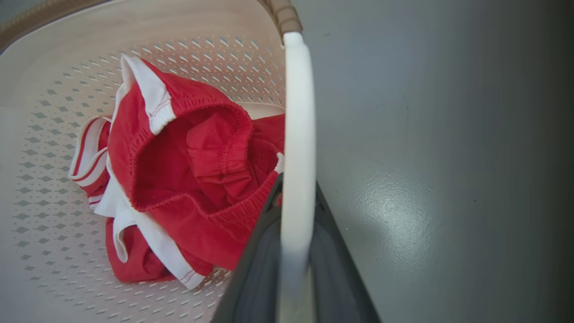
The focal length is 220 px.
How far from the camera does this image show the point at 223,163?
0.17m

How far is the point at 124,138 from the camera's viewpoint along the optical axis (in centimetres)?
15.9

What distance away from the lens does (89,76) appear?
0.20 meters

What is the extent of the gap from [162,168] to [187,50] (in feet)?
0.34

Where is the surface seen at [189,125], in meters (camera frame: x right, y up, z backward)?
(-0.078, 0.027, -0.175)

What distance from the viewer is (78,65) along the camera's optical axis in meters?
0.18

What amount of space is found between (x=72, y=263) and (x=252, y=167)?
0.19 m

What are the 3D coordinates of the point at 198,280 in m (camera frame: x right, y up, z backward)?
(-0.073, -0.099, -0.179)

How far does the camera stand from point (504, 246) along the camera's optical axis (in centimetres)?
18.3

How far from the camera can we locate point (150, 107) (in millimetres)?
155

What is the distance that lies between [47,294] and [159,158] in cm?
13.7

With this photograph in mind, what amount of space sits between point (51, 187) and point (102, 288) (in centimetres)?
11.8

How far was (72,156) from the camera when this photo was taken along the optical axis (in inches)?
8.60

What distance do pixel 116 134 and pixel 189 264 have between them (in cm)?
11.6

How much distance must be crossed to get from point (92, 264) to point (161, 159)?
0.13 meters

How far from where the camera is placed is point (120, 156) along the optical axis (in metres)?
0.16

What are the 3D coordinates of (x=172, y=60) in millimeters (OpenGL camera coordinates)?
(-102, 88, -193)

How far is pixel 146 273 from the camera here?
0.18m
